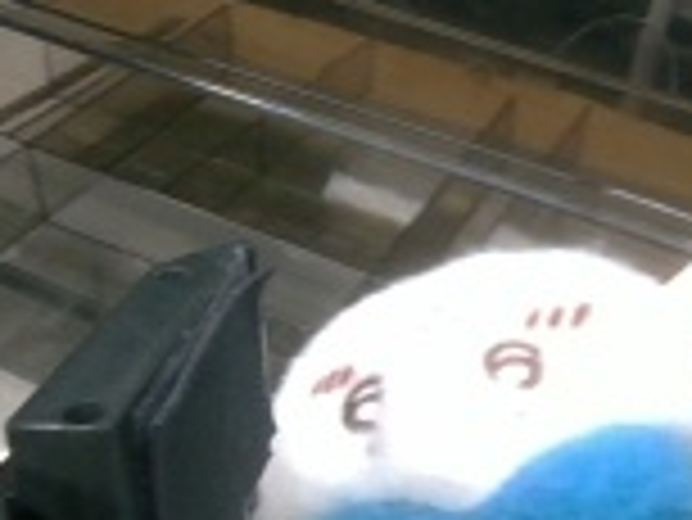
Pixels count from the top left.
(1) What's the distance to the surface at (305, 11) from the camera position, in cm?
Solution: Roughly 29.6 cm.
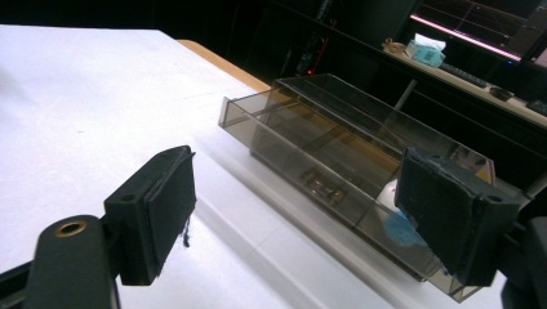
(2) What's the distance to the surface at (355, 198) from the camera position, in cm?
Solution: Roughly 20.2 cm.
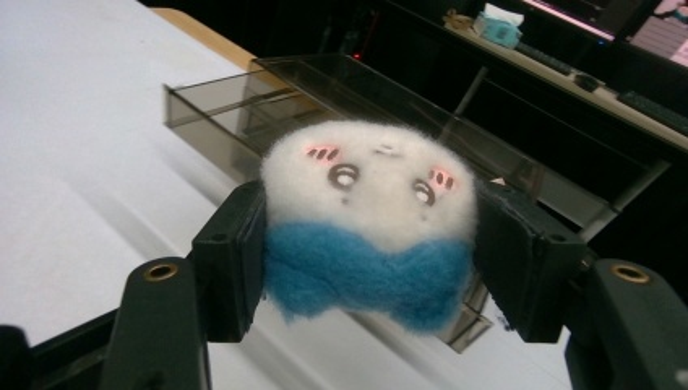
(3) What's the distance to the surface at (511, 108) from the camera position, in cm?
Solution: Roughly 159.9 cm.
